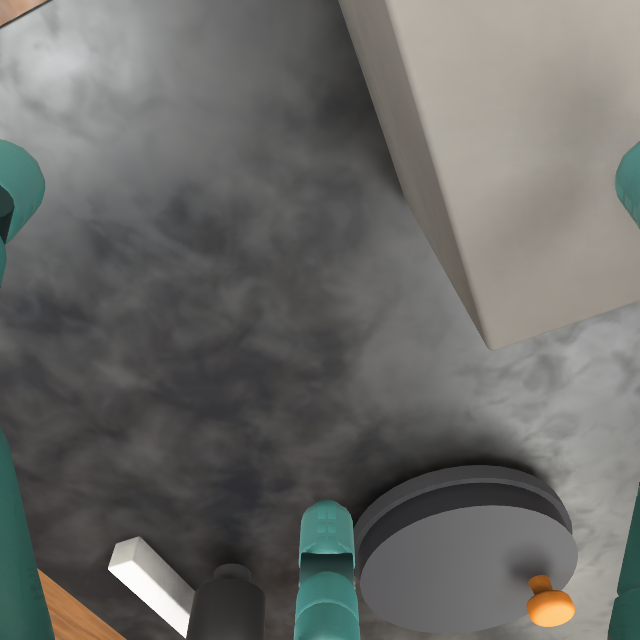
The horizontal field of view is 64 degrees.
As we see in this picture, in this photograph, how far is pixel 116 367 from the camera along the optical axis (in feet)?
1.086

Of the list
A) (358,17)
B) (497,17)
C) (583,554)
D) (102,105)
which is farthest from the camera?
(583,554)

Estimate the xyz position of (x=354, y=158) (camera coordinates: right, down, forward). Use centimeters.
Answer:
(1.8, -8.5, 26.7)

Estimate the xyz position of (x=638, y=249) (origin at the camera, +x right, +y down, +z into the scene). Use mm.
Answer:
(91, -20, 145)

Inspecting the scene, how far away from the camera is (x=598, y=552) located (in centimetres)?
46.2

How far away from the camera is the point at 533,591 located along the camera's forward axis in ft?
1.316

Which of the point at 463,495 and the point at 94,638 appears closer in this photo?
the point at 463,495

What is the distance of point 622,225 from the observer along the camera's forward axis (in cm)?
14.1

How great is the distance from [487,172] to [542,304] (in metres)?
0.047

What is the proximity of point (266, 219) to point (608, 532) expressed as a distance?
0.407 m

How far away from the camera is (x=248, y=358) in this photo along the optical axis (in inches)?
13.06

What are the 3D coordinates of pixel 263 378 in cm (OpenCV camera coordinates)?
(-3.8, 3.9, 34.1)

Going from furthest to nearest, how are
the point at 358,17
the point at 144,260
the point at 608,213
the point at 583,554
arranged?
1. the point at 583,554
2. the point at 144,260
3. the point at 358,17
4. the point at 608,213

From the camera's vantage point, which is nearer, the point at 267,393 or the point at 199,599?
the point at 267,393

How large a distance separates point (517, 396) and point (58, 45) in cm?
33.9

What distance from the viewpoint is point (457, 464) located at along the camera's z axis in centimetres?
39.3

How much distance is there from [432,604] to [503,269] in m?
0.371

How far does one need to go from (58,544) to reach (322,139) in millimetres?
391

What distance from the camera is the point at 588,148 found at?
130mm

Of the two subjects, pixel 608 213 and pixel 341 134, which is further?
pixel 341 134

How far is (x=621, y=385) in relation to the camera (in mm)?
357

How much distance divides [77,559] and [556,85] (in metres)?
0.486

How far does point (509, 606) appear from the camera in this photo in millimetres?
426
